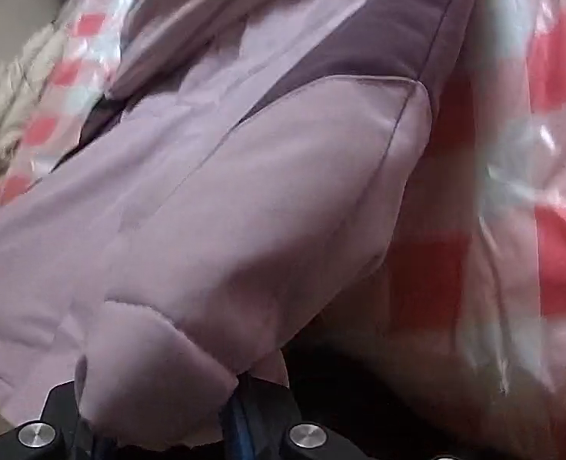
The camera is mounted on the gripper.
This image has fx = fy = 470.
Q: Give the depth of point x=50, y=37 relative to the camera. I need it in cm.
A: 72.3cm
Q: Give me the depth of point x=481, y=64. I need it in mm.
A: 240mm
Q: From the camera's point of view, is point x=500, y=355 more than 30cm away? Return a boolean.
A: False
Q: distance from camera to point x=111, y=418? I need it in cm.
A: 8.7cm
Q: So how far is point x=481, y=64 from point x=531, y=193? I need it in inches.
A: 3.1in
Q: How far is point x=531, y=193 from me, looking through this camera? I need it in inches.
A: 8.2in
